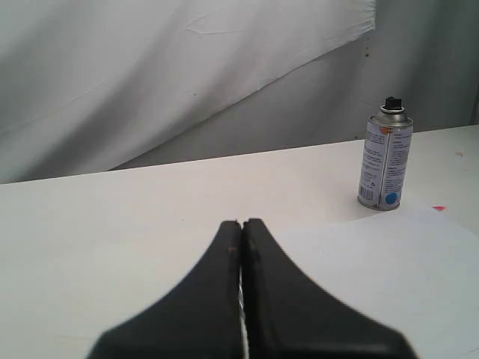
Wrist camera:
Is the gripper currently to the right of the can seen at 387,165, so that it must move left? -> No
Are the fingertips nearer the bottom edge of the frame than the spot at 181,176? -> Yes
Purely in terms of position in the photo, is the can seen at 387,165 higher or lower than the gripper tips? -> Higher
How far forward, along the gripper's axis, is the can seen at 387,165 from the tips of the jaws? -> Approximately 375 millimetres
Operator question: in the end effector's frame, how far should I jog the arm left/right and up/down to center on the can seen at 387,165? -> Right 203 millimetres, down 110 millimetres
